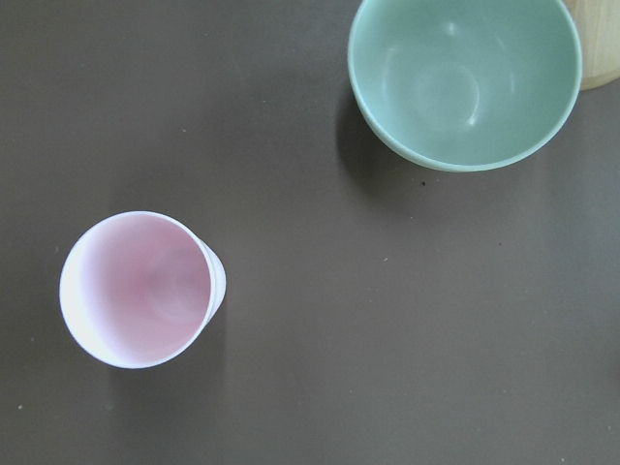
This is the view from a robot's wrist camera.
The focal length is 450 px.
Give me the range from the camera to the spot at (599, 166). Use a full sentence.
From where the picture was taken, the spot at (599, 166) is about 31 cm away.
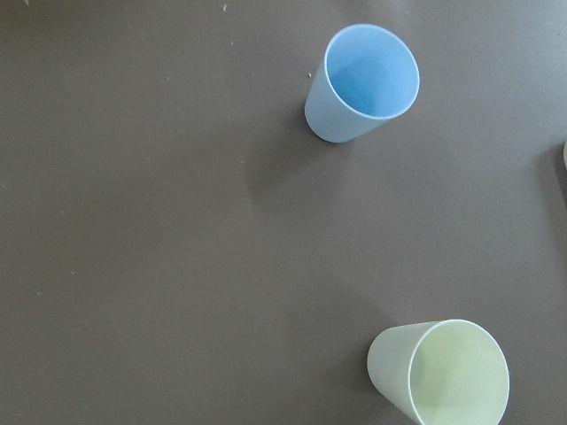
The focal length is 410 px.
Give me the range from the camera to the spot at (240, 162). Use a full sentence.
From where the picture was taken, the spot at (240, 162) is about 35 cm away.
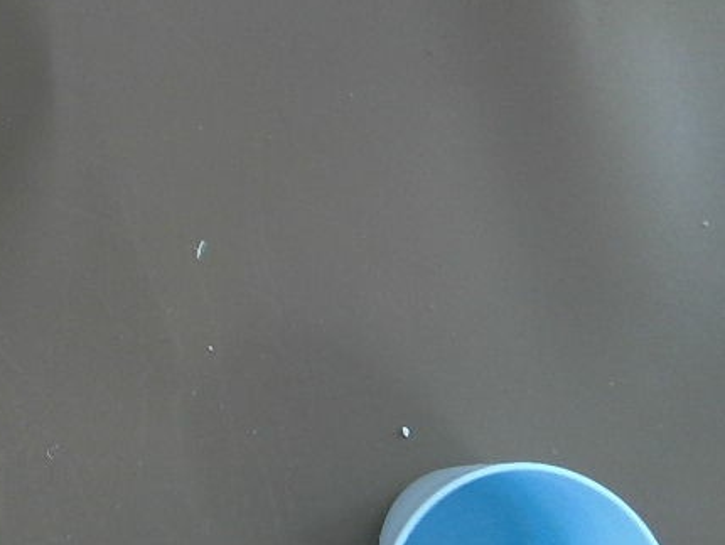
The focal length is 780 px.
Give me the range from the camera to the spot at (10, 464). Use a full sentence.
From where the picture was taken, the spot at (10, 464) is about 27 cm away.
